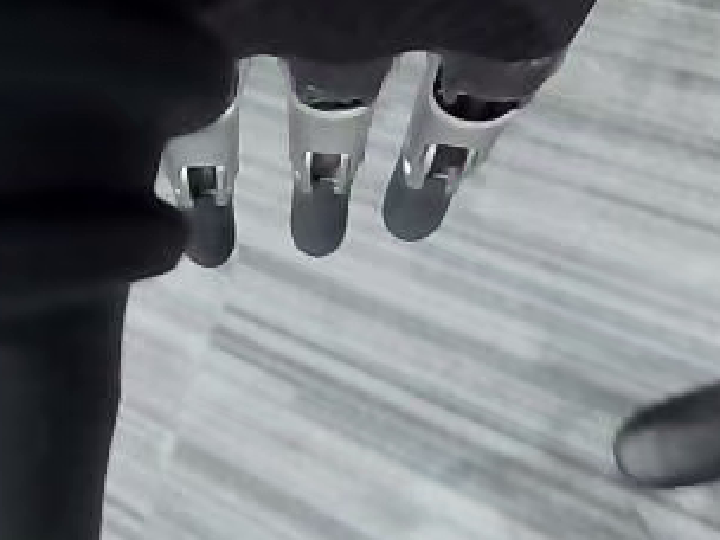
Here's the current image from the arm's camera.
### If I'm looking through this camera, how far away is point [661, 368]? (Unit: centimetres)
60.7

### If you stretched a string from point [661, 368] straight to point [643, 145], how long would it be? (Unit: centimetres)
18.4

### What's the depth of point [169, 306] in this frame? (Unit: centimetres)
78.0

### What's the depth of point [188, 86] in this frame? (Unit: centimetres)
6.1

### How far back from point [55, 394] is point [699, 166] along the optical axis? (Unit: centimetres)
58.9

### please estimate depth for point [643, 145]
(Unit: centimetres)
65.7

